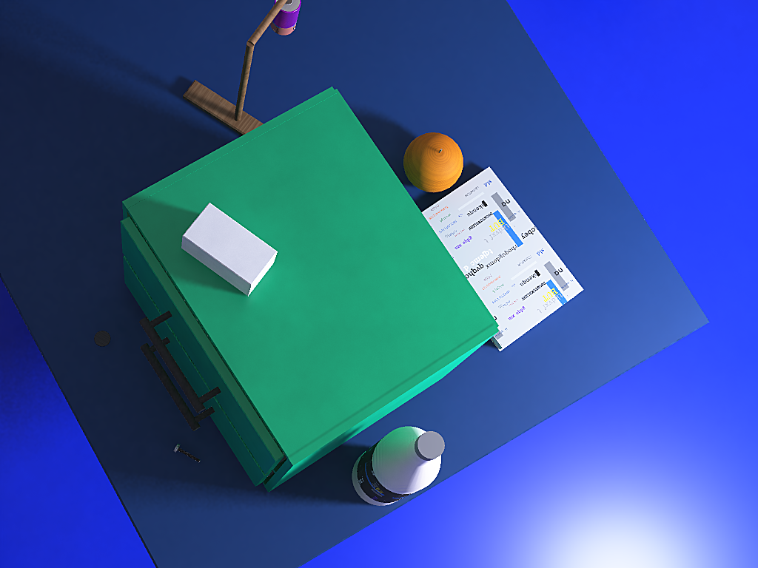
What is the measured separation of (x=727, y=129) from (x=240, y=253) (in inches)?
61.84

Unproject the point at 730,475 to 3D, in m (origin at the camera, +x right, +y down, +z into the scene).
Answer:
(0.685, 0.375, 2.342)

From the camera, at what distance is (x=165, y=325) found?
1.47m

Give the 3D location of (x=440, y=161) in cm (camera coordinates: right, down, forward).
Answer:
(8.3, -16.7, 163.8)

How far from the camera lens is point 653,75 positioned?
2552 millimetres

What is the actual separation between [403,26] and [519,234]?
1.174 feet

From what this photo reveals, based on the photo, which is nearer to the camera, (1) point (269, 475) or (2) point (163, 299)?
(2) point (163, 299)

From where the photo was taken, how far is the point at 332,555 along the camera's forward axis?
216.3 centimetres

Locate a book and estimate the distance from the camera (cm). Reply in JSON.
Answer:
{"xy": [502, 255], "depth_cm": 168.1}

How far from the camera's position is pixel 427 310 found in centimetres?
136.0

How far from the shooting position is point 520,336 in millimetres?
1654

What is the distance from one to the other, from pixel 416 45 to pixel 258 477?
688mm

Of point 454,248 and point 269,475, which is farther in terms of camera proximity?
point 454,248

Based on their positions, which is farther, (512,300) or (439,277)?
(512,300)

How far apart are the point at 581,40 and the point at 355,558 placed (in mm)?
1177

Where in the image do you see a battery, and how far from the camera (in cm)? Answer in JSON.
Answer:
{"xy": [286, 18], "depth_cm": 150.9}

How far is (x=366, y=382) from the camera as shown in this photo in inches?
52.16

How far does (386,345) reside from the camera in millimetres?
1340

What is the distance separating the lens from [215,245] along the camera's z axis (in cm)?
128.7
